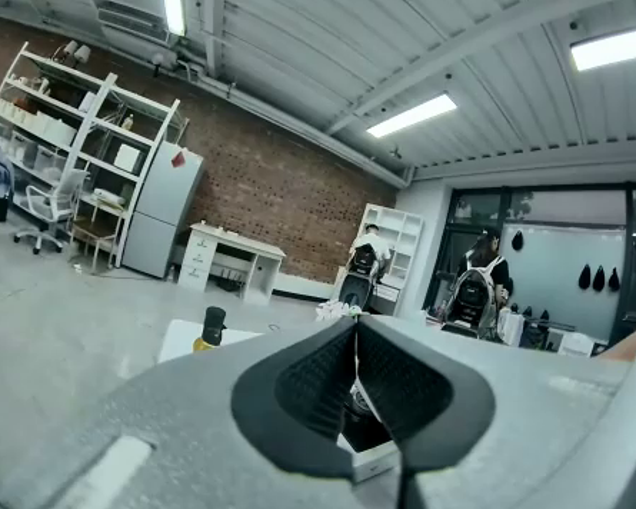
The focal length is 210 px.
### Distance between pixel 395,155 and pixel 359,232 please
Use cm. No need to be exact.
148 cm

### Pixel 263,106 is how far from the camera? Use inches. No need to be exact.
102 in

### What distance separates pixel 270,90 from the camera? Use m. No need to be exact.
2.71 m

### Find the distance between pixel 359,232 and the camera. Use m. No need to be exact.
3.72 m

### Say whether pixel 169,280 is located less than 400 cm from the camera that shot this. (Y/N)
Y

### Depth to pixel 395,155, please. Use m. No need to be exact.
2.74 m

